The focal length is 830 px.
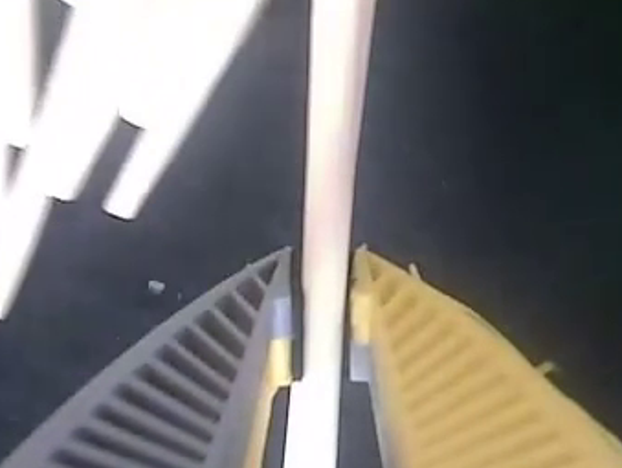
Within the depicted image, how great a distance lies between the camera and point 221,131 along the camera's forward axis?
0.545 ft

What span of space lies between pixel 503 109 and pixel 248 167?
52mm

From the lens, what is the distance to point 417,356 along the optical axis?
0.111 meters

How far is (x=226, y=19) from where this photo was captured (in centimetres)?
15.4

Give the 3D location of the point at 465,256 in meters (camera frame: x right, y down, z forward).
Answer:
(0.033, 0.005, 0.176)

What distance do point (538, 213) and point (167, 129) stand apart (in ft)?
0.252

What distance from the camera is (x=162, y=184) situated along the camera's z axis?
0.569 feet

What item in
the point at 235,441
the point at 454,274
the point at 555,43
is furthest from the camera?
the point at 454,274

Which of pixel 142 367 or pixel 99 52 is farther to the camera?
pixel 99 52

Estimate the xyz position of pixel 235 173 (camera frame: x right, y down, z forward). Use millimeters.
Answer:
(-15, -12, 170)

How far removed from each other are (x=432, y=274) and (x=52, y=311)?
0.274 feet

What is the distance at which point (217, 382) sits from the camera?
0.107 metres

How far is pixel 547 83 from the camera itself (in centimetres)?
15.6

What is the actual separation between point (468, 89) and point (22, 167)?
0.298 feet

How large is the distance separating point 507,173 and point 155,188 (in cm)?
7.2

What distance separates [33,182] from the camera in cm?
17.6

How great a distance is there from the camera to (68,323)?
19.4cm

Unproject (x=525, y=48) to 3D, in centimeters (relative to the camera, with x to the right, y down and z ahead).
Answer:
(4.0, -3.5, 15.3)

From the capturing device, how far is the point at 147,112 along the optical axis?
166 mm

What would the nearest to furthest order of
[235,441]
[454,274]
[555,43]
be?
[235,441] < [555,43] < [454,274]

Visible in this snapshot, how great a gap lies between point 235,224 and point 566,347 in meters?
0.078

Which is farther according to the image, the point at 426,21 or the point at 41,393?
the point at 41,393

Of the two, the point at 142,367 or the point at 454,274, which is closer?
the point at 142,367
